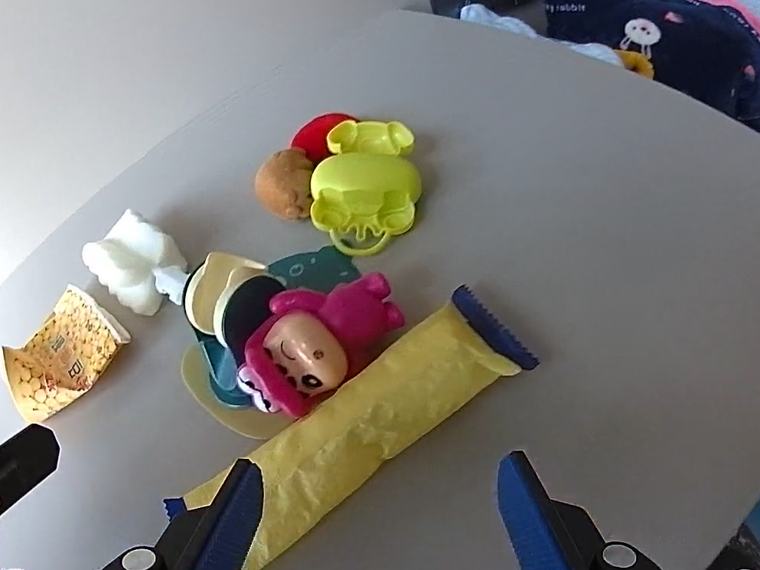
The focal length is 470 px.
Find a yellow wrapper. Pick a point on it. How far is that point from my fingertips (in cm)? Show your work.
Where the fingertips would meet: pixel (383, 476), depth ≈ 12.9 cm
Yellow wrapper: pixel (441, 362), depth ≈ 15.8 cm
Forward = object depth - fingertip depth = 15.8 - 12.9 = 2.9 cm
Right of the fingertips ≈ 2.0 cm
Down from the fingertips ≈ -3.1 cm
Total distance = √(forward² + right² + down²) = √(2.9² + 2.0² + (-3.1)²) = 4.7 cm
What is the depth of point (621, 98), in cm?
24.6
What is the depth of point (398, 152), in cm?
23.5
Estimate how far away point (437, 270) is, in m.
0.212
